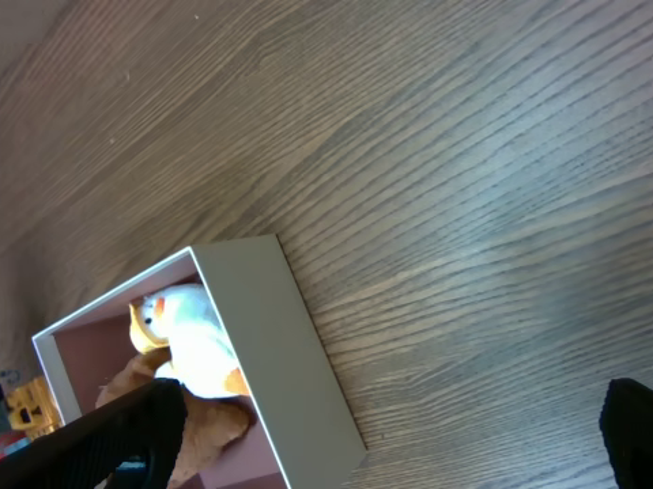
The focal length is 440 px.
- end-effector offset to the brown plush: Left 141 mm, down 214 mm, forward 194 mm.
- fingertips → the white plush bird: 292 mm.
